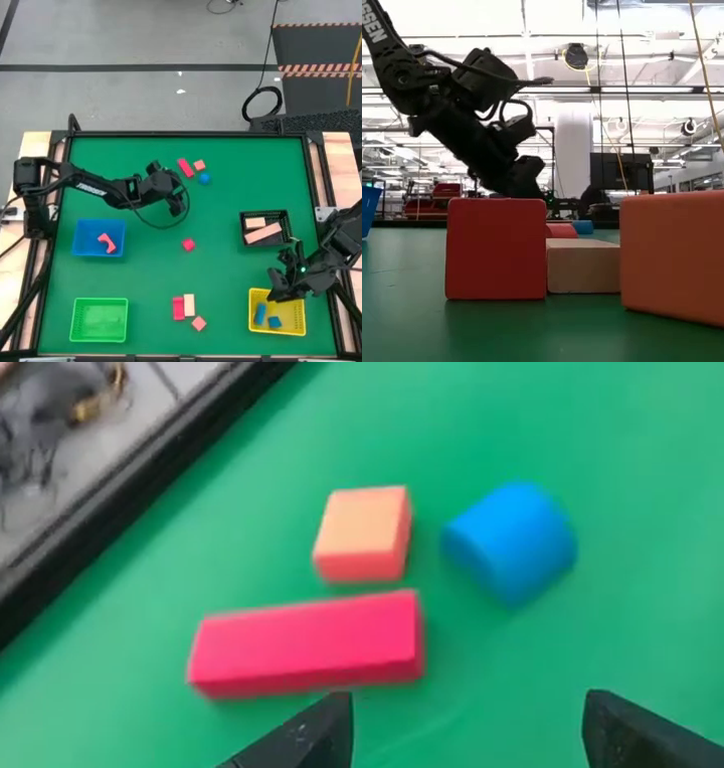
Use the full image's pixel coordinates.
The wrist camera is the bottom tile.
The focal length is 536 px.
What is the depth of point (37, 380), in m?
2.42
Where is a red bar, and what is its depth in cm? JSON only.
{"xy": [306, 640], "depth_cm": 16.5}
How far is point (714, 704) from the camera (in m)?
0.14
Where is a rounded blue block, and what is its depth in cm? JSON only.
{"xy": [511, 540], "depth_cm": 16.4}
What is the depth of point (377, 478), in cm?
22.3
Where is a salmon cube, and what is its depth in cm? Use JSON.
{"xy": [365, 531], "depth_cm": 18.5}
